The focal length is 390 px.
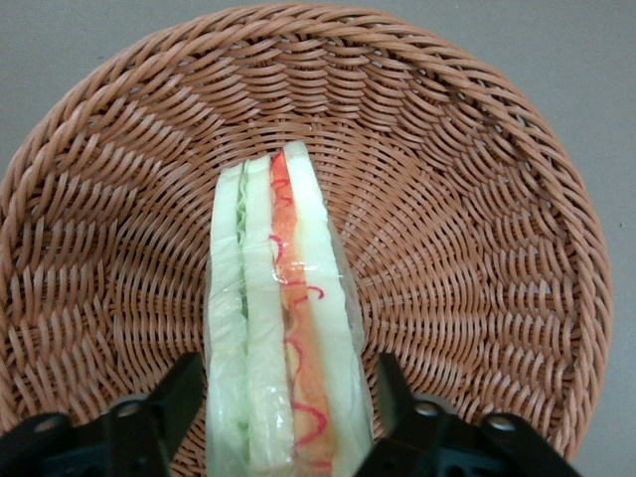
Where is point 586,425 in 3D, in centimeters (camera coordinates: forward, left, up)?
(18.6, -12.9, -8.8)

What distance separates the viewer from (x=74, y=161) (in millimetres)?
174

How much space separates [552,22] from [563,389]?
0.21 meters

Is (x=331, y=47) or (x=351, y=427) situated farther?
(x=331, y=47)

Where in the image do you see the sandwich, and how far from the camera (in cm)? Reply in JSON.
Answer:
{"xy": [283, 329], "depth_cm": 12.9}

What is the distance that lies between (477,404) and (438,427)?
0.454ft

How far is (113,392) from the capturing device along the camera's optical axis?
0.697 feet

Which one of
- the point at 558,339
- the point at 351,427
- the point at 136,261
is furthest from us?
the point at 136,261

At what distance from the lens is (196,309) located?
0.22 metres

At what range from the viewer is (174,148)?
0.668 ft

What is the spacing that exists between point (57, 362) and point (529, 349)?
9.63 inches

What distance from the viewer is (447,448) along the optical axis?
0.10 meters

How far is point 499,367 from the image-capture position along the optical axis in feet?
0.71

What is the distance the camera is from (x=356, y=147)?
212 mm

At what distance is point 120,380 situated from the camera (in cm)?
21.7

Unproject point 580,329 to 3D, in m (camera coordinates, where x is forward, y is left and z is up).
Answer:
(0.183, -0.124, -0.041)

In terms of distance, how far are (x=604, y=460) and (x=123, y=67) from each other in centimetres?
36.2

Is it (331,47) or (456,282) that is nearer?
(331,47)

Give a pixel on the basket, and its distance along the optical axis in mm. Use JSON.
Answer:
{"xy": [477, 209], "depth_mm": 214}
